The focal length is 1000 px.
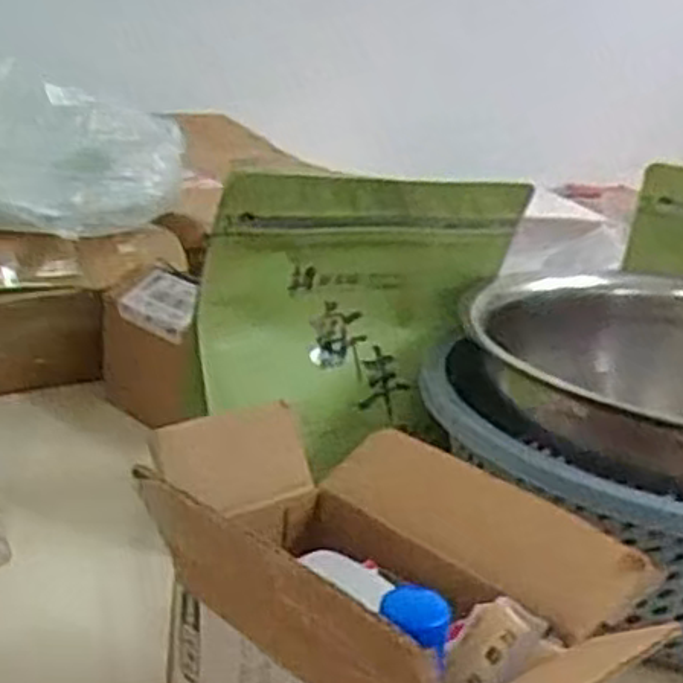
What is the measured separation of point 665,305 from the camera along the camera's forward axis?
0.717 meters

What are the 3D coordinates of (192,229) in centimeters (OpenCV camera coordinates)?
(-12.7, -9.6, 85.8)

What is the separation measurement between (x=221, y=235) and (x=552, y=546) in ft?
0.821

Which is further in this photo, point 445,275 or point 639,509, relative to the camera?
point 445,275

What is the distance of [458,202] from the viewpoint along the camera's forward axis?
627mm

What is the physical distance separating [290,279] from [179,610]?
23.9 centimetres

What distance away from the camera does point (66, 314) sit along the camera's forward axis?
74.0 centimetres

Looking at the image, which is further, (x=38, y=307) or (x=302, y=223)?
(x=38, y=307)

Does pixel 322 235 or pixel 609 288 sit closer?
pixel 322 235

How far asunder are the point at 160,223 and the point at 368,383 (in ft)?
0.917

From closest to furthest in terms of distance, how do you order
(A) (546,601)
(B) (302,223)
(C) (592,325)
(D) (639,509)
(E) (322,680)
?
(E) (322,680) → (A) (546,601) → (D) (639,509) → (B) (302,223) → (C) (592,325)

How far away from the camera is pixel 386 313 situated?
645mm

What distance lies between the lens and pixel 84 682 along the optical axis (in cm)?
48.0

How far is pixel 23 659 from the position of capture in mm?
486

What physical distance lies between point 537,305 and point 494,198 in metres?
0.089

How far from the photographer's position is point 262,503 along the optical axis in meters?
0.445

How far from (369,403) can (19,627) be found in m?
0.253

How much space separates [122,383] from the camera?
0.762 meters

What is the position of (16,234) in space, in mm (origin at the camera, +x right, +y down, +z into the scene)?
(-231, -77, 705)

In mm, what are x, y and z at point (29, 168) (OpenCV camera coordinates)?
(-216, -120, 690)

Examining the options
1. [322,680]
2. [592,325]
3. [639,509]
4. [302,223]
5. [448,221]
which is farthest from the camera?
[592,325]

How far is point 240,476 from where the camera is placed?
44.0cm

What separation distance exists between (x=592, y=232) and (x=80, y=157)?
42.0 cm
